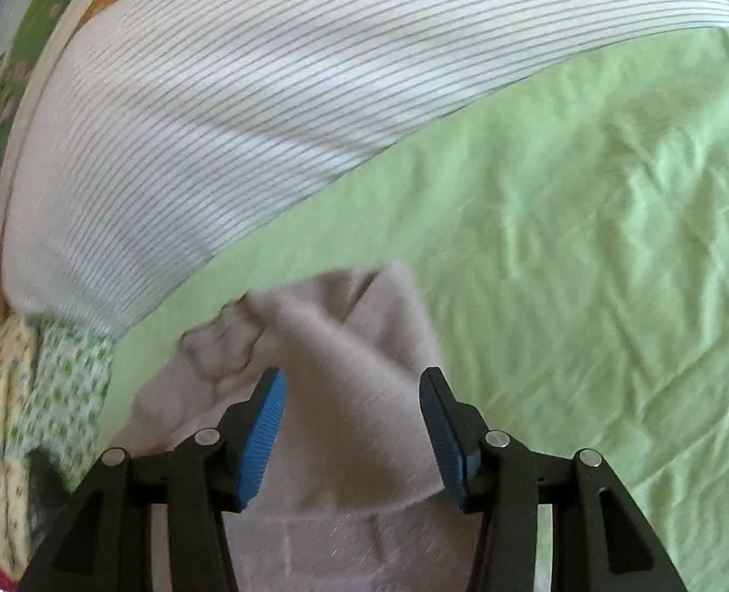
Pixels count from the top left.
Which of the spot at (200, 381) and the spot at (200, 265) is the camera farther from?
=> spot at (200, 265)
How far from the spot at (352, 228) is the spot at (200, 265)? Answer in inches. Round it.
=> 10
Depth check: is the spot at (352, 228) in front of the spot at (490, 444) from the camera's point of view? Write 1 for yes and 0 for no.
=> 0
Find the distance between the spot at (296, 204) and the camera. Answer in inches. Round it.
=> 15
Find the depth of the spot at (243, 252). Answer in inches. Round it.
=> 15
Looking at this photo, what's the depth of the spot at (190, 27)? Answer in inches. Round it.
=> 8
Between the spot at (490, 444) and the spot at (243, 252), what's the distance? Answer in inches. Round it.
=> 15
